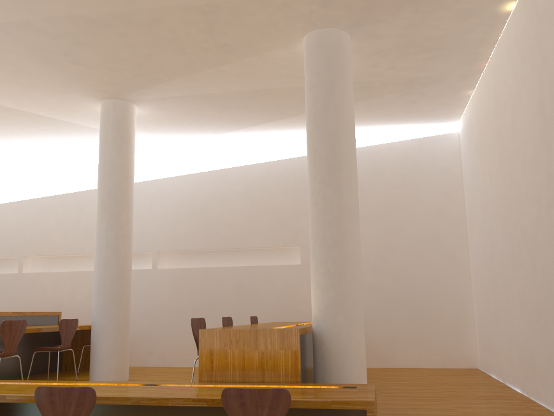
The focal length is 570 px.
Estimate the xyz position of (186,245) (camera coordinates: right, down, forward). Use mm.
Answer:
(-1320, 552, 8204)

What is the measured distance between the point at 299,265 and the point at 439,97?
288cm

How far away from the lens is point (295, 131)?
797 centimetres

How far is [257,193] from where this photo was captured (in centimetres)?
816

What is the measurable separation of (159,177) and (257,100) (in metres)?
2.57

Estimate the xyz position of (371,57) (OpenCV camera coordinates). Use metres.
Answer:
(0.93, -1.48, 5.56)

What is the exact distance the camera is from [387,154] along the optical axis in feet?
26.0

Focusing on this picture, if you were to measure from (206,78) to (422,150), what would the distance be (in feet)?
11.0

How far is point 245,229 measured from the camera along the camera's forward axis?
810 cm

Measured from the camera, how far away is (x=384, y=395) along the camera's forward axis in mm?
4974

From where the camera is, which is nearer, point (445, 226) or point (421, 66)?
point (421, 66)

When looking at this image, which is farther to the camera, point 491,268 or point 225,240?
point 225,240

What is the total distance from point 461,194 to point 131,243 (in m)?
4.36

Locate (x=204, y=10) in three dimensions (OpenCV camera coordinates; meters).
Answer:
(-0.61, -1.65, 4.71)

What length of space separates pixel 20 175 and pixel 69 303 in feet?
7.61

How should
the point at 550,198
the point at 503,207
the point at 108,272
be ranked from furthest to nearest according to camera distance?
the point at 108,272, the point at 503,207, the point at 550,198

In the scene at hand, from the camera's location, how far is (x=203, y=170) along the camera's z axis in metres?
8.50

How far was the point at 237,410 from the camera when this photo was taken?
10.1ft

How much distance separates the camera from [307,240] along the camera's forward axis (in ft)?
25.9

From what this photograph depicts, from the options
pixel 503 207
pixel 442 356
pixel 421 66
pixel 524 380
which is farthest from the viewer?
pixel 442 356

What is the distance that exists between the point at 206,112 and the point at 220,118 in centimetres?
27

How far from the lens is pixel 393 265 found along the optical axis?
25.1ft
